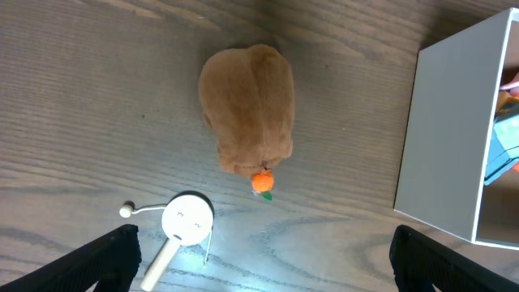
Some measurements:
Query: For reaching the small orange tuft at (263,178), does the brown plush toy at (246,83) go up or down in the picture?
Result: down
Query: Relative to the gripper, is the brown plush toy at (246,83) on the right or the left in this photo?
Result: left
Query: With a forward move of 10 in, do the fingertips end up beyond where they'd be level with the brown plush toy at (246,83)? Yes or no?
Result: yes
